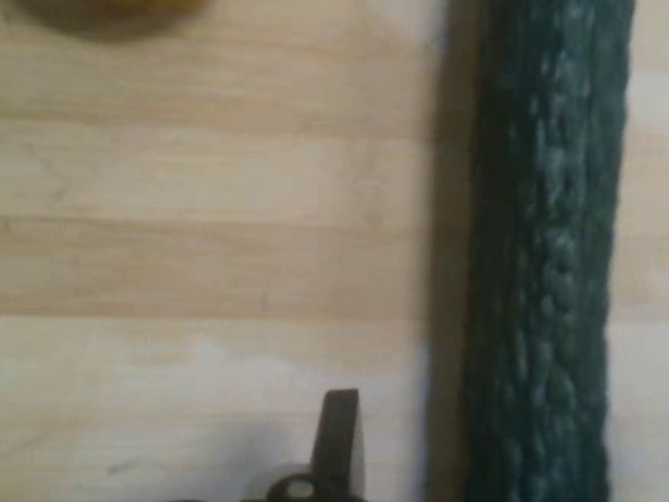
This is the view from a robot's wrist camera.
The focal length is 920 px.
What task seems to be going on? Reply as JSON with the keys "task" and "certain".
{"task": "possibly picking up or moving food on a wooden surface", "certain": false}

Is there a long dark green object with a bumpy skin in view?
Yes, there is a long dark green object with a bumpy skin.

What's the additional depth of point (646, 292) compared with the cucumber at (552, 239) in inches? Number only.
1.4

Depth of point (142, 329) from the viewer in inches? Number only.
8.9

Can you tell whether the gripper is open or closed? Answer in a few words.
Can't tell from this view.

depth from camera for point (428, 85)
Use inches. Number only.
9.6

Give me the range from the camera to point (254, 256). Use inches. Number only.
9.1

